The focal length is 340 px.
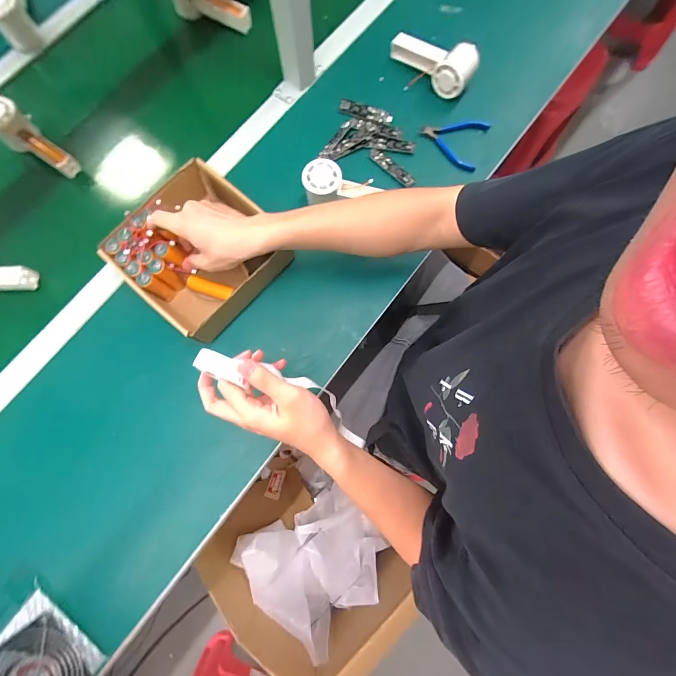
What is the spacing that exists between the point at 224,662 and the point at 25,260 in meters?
1.162

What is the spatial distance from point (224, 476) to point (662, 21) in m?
2.197

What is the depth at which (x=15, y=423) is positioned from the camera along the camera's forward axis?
51.1cm

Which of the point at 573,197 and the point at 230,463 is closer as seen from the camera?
the point at 573,197

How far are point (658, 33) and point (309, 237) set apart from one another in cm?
193.3

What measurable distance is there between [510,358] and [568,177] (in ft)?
0.593

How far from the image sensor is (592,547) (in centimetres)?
17.7

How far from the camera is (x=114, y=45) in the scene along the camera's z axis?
2.783ft

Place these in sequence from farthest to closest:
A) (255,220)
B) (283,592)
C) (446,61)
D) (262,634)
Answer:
(283,592) → (262,634) → (446,61) → (255,220)

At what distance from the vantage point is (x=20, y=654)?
0.401 meters

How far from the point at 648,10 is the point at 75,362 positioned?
217.3cm

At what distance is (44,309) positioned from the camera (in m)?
0.538

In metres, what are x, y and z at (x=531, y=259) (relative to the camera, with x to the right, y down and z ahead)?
(0.171, -0.069, 0.304)

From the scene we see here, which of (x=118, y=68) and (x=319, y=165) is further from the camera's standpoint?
(x=118, y=68)

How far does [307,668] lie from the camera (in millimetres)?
761

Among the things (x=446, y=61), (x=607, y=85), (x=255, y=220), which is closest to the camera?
(x=255, y=220)

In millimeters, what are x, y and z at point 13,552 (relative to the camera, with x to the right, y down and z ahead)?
(-445, 294, 472)

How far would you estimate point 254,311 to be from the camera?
1.732 ft

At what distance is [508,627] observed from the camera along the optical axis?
20.2 cm

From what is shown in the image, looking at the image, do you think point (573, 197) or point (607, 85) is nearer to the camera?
point (573, 197)

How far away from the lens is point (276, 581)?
2.830 ft

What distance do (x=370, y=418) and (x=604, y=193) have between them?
0.491 meters

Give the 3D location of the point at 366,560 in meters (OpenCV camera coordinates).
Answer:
(0.079, 0.612, 0.948)
